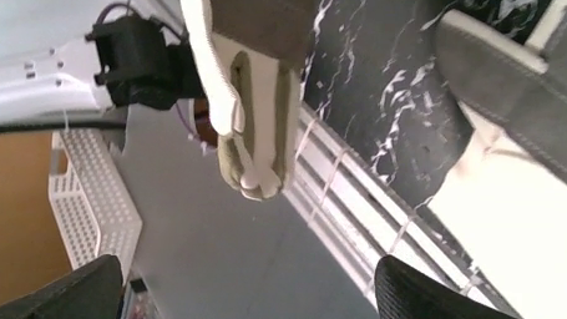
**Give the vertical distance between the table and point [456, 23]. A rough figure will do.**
approximately 2 cm

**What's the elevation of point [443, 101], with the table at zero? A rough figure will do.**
approximately 0 cm

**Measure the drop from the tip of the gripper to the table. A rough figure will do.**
approximately 23 cm

